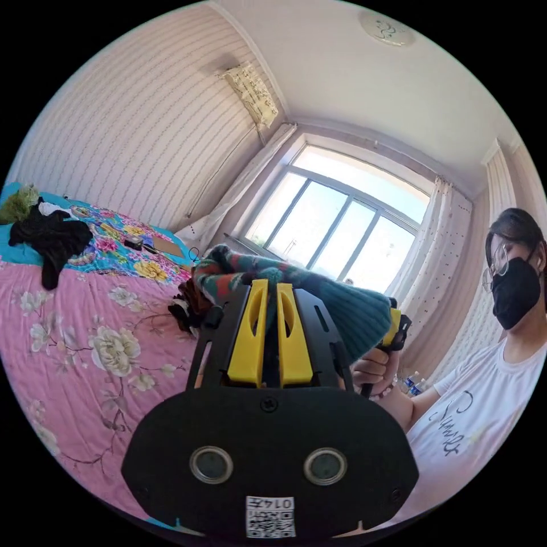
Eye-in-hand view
Operator: Tell me how far it is between the surface at (x=199, y=363) and the surface at (x=370, y=167).
Robot: 2.38 meters
Operator: Is the separation between the surface at (x=199, y=363) and the camera under 0.091 meters?
Robot: yes
Operator: Roughly how far is the surface at (x=336, y=195) from the surface at (x=350, y=209) in the actual scene?
Robot: 0.24 meters
Operator: Say the depth of the surface at (x=391, y=249).
Robot: 1.36 meters
